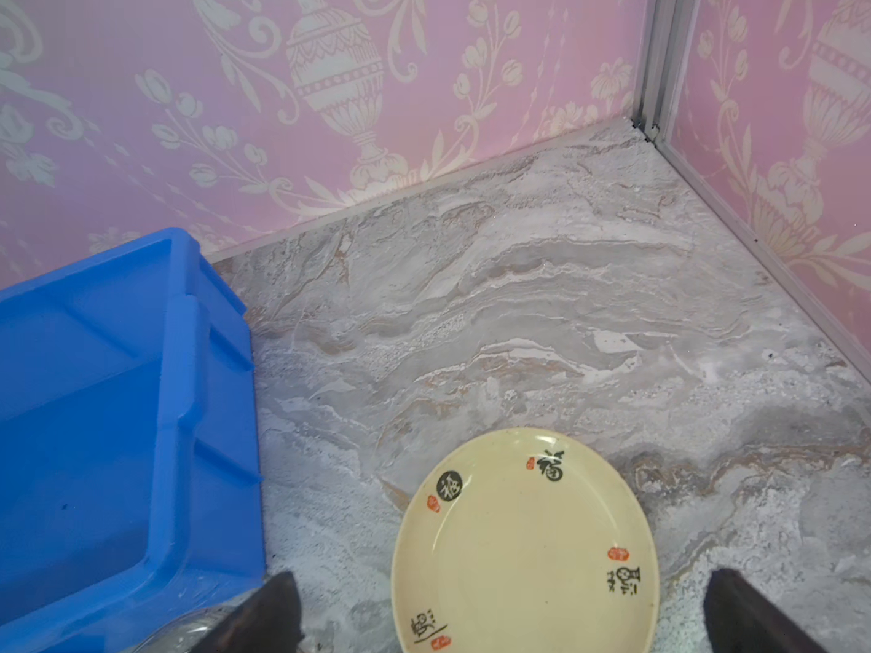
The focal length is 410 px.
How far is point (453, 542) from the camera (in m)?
0.266
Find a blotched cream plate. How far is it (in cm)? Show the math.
Position in the image: (524, 568)
Opposite edges: (391, 579), (658, 582)
Apparent span = sqrt((658 - 391)**2 + (582 - 579)**2) = 267 px
Actual span ~ 15.2 cm
Depth = focal length * actual span / apparent span = 410 * 15.2 / 267 = 23.3 cm
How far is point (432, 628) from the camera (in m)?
0.238
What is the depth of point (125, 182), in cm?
39.2
